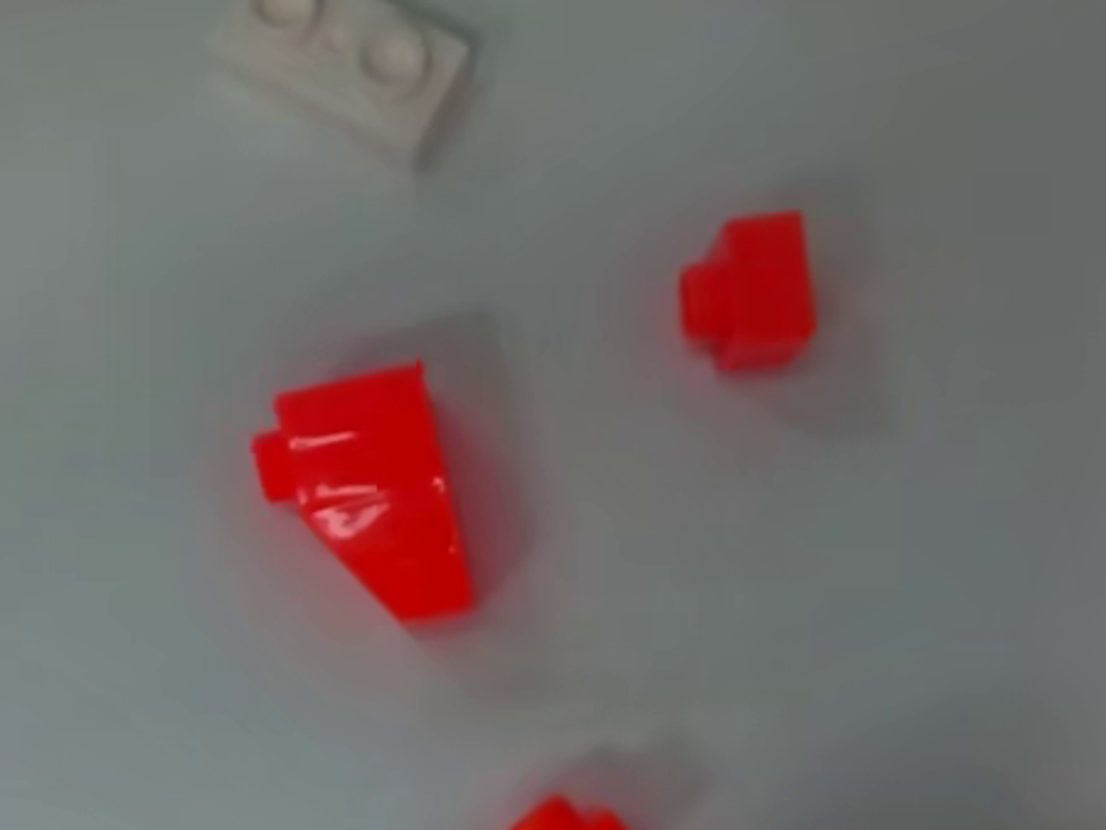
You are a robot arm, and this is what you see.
Operator: Estimate the red block @ (351, 454)'s real width, not how big it looks in the image. Answer in mm. Roughly is fine. Number only.
Robot: 19
Operator: What is the longest dimension of the red block @ (351, 454) (mm)? Roughly is fine. Number only.
Robot: 28
Operator: Please tell me the depth of the red block @ (351, 454) as seen from the camera. Answer in mm. Roughly is fine. Number only.
Robot: 185
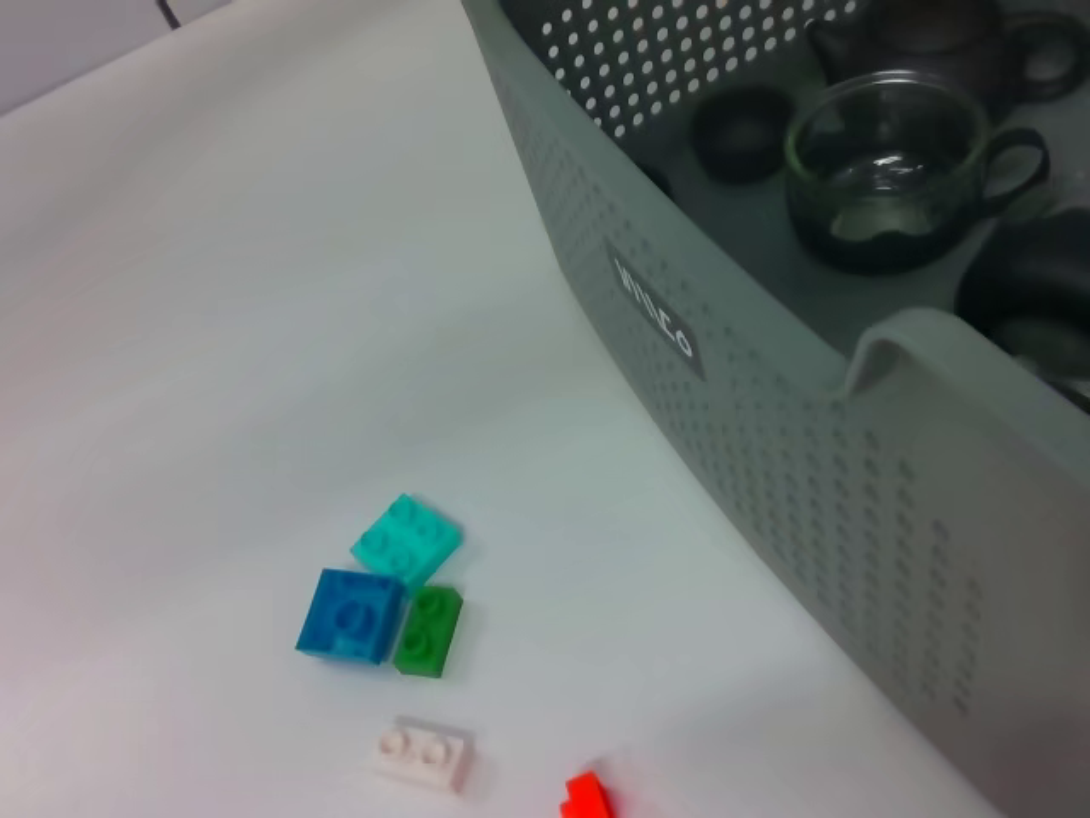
Operator: Estimate the teal block @ (411, 541)'s real width, not how big it looks in the image. Answer in mm. Roughly is fine. Number only.
Robot: 31
Operator: Please tell me the depth of the storage bin @ (903, 472) as seen from the camera. Answer in mm. Roughly is fine. Number only.
Robot: 204
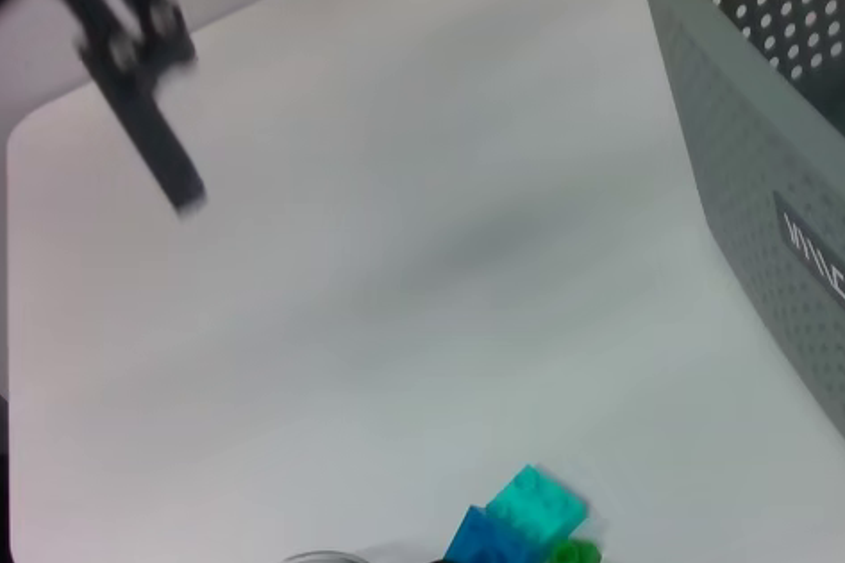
Operator: Please tell me the depth of the teal block @ (533, 501) as seen from the camera. Answer in mm. Roughly is fine. Number only.
Robot: 410
